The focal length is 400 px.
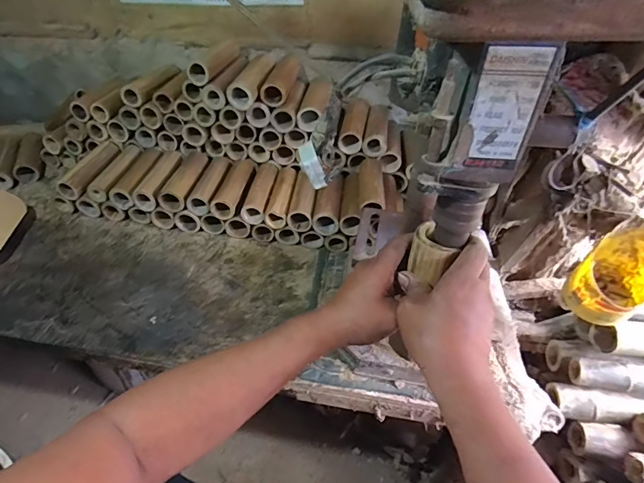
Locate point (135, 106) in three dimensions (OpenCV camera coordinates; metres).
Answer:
(-0.439, -0.318, 0.915)

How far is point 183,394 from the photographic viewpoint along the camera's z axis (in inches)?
14.33

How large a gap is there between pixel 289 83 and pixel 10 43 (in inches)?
32.73

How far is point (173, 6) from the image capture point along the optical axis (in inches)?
37.67

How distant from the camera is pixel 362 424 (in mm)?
988

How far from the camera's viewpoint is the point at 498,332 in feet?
2.345

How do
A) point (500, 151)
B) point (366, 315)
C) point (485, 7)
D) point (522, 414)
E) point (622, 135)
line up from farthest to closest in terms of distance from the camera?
1. point (622, 135)
2. point (522, 414)
3. point (366, 315)
4. point (500, 151)
5. point (485, 7)

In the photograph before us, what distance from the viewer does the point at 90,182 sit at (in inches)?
34.93

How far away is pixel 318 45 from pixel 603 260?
0.737 meters

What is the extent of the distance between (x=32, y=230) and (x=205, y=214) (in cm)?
40.6

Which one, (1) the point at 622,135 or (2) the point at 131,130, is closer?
(1) the point at 622,135

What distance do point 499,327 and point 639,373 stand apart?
0.218 meters

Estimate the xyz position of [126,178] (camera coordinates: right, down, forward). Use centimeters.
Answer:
(-44.5, -14.4, 88.2)

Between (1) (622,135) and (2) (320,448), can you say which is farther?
(2) (320,448)

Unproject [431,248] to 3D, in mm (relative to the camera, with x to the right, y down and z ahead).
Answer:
(104, 7, 400)

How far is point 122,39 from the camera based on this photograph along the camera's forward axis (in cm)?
103.0

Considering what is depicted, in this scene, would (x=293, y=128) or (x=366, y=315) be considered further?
(x=293, y=128)

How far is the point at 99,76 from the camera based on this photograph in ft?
3.373

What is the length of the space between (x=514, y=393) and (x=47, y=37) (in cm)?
128.5

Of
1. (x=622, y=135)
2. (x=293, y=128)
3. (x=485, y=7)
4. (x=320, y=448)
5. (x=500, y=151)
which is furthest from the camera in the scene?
(x=320, y=448)

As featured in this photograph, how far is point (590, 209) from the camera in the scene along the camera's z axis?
25.30 inches

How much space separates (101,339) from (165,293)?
0.450ft

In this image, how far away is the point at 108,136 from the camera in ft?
3.197
